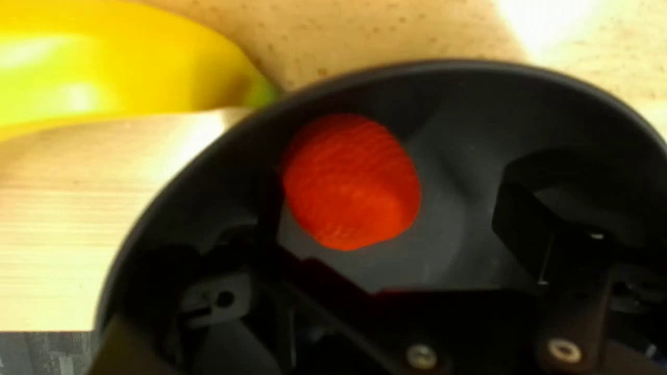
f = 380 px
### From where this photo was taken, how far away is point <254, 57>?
0.16 meters.

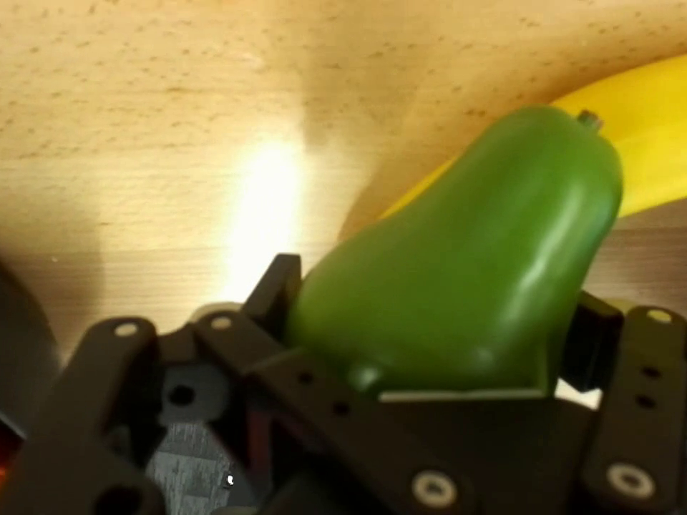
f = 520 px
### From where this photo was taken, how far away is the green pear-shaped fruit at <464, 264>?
0.12 meters.

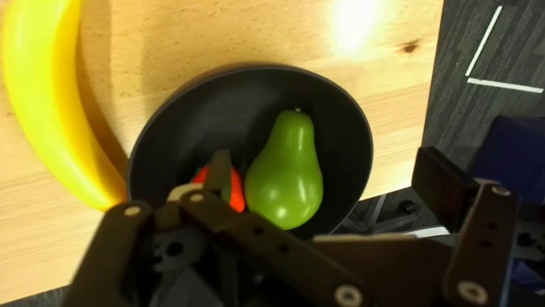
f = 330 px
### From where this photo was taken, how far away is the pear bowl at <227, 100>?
0.28 meters.

